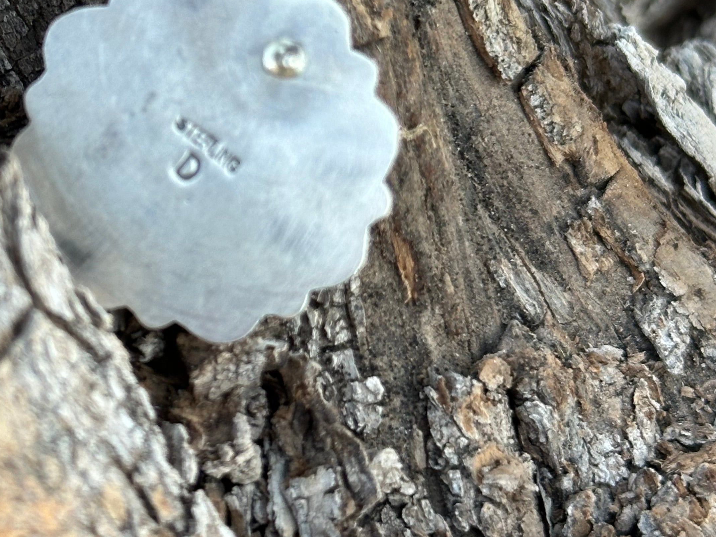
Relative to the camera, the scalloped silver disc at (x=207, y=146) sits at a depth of 144 mm.
